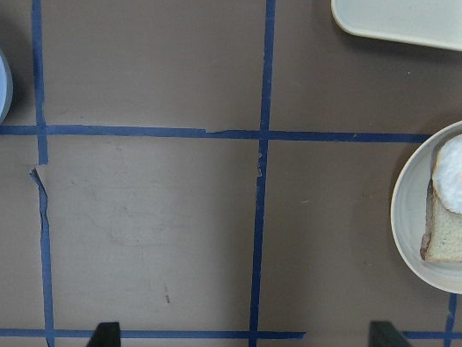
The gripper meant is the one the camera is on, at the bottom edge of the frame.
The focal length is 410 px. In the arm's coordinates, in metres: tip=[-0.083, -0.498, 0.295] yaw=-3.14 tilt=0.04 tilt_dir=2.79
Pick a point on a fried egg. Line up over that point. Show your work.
Fried egg: pixel (459, 176)
Spot straight below the gripper: (211, 203)
Offset right in the image ≈ 0.264 m
Offset up in the image ≈ 0.029 m
Image right, in the arm's axes = (cos(yaw), sin(yaw)) = (cos(-3.14), sin(-3.14)) = (-1.000, -0.002)
Image up, in the arm's axes = (-sin(yaw), cos(yaw)) = (0.002, -1.000)
Move = offset right · image right + offset up · image up = 0.264 · (-1.000, -0.002) + 0.029 · (0.002, -1.000) = (-0.264, -0.030) m
Goal = tip + move = (-0.083, -0.498) + (-0.264, -0.030) = (-0.347, -0.528) m
Length of the move = √((-0.264)² + (-0.030)²) = 0.266 m
Lined up already (within 0.02 m)? 0.266 ≥ 0.02, so no
